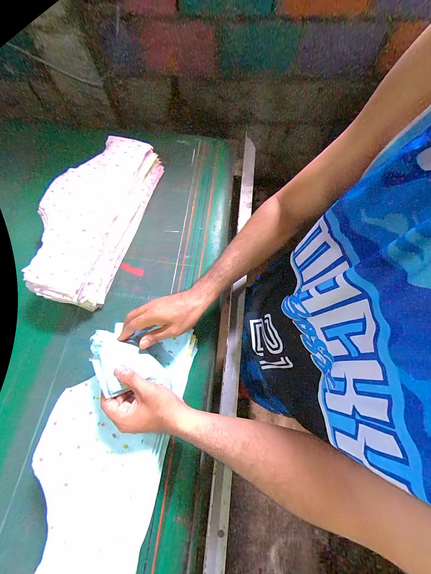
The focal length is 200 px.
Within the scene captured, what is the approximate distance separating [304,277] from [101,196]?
502 millimetres

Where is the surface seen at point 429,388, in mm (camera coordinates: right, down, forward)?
(159, 76, 152)

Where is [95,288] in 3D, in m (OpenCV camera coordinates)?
(-0.279, 0.002, 0.477)

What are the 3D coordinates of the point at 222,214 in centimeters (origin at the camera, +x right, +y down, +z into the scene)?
(2.1, -21.3, 60.0)

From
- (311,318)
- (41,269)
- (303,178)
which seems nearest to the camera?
(311,318)

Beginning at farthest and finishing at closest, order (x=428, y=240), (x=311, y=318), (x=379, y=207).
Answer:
(x=311, y=318) → (x=379, y=207) → (x=428, y=240)

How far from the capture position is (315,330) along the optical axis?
0.911ft

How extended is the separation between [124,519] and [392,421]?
0.425 metres

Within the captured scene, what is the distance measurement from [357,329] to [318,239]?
0.387ft

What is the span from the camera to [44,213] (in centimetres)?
50.6

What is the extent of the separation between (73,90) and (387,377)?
29.85 inches

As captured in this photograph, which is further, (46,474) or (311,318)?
(46,474)

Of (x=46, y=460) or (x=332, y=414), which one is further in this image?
(x=46, y=460)

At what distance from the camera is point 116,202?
1.699 feet

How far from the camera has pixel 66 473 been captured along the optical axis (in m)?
0.330

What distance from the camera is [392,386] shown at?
17.5cm

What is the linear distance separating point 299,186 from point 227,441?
40.6 centimetres

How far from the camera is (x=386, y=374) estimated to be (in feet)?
0.594

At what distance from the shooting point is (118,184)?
52.2 cm

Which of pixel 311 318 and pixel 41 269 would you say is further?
pixel 41 269

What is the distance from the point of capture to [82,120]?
1.759 ft

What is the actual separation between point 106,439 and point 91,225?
437 mm

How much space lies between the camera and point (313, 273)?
0.283 meters
